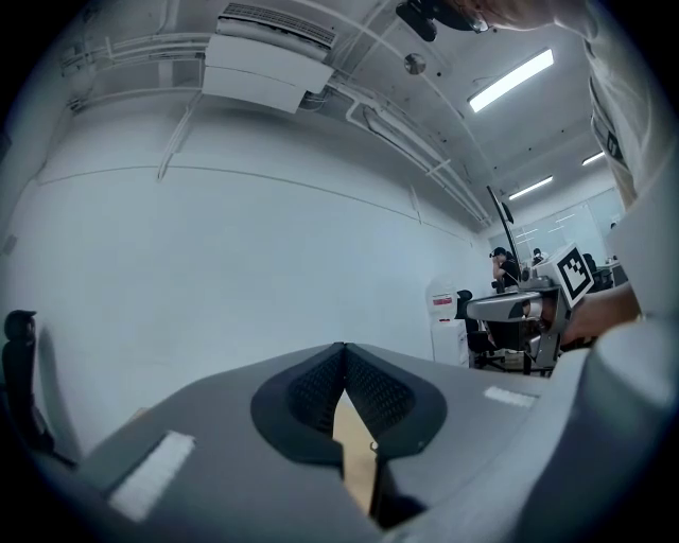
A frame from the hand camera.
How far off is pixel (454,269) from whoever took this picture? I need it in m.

2.17 m

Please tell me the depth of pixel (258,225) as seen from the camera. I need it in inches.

34 in

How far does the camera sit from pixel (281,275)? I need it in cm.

87 cm

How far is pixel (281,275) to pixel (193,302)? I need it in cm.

48 cm

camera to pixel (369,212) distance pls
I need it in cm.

142 cm

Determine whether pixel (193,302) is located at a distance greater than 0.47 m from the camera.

yes

